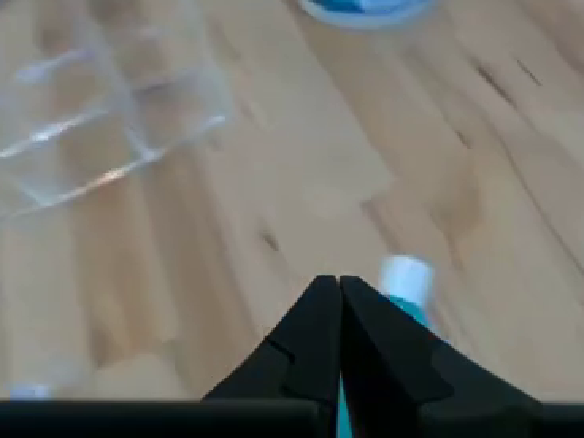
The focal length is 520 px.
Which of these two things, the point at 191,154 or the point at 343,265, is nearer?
the point at 343,265

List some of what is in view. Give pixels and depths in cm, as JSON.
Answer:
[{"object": "white cap", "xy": [405, 286], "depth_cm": 23.7}]

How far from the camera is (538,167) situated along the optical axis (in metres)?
0.265

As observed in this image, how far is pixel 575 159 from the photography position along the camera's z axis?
0.866ft

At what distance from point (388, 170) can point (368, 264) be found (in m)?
0.056

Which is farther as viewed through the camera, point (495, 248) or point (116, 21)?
point (116, 21)

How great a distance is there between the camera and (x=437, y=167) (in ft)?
0.899

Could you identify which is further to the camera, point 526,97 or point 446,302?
point 526,97

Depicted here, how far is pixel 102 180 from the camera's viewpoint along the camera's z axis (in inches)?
12.03

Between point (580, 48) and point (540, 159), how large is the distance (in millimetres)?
85

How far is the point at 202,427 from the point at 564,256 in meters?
0.245

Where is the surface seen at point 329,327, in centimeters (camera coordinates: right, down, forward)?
(0.6, 1.7, 7.9)

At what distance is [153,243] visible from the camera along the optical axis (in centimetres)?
27.9

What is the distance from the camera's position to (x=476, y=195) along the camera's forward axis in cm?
26.3

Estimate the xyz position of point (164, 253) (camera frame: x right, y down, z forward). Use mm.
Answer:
(-68, 18, 275)

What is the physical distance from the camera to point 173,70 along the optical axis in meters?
0.342

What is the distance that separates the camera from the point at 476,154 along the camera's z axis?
0.274 metres

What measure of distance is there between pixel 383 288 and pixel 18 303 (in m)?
0.192
